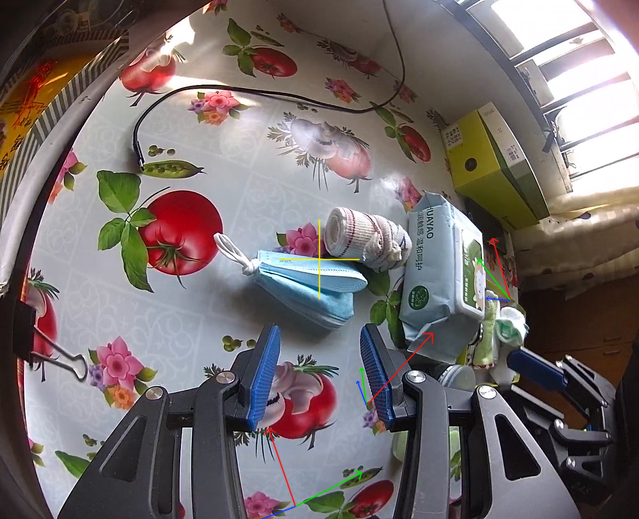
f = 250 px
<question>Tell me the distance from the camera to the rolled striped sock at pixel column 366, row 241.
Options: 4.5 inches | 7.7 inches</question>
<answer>7.7 inches</answer>
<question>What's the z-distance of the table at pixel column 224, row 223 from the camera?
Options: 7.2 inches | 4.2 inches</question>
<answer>7.2 inches</answer>
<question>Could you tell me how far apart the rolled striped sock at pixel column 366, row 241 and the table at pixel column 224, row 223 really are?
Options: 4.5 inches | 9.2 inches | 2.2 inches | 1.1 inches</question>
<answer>4.5 inches</answer>
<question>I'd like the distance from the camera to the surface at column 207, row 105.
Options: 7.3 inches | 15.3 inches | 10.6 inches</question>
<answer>7.3 inches</answer>
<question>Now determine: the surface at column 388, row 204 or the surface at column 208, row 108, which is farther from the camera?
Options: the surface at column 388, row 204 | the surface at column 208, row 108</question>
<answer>the surface at column 388, row 204</answer>
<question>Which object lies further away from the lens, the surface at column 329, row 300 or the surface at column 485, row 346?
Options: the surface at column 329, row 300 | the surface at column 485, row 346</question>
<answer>the surface at column 485, row 346</answer>
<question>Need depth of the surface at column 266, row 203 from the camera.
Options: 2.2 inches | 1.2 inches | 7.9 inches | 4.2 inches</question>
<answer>7.9 inches</answer>
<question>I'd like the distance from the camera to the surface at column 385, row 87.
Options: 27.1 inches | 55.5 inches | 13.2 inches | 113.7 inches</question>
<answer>13.2 inches</answer>
